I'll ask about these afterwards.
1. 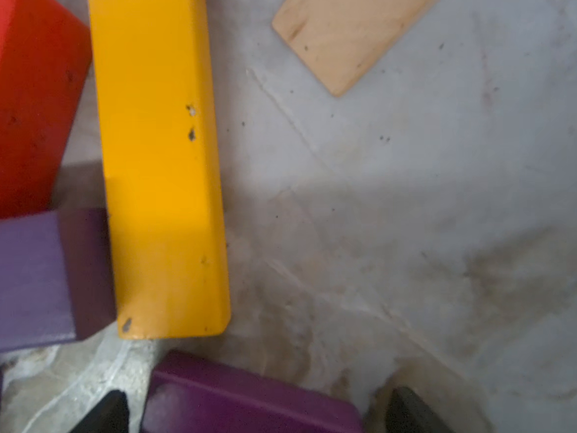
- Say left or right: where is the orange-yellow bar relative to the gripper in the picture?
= left
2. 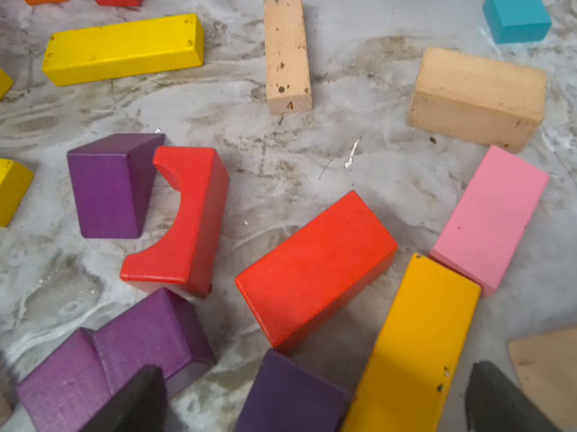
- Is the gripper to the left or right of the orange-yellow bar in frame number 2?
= left
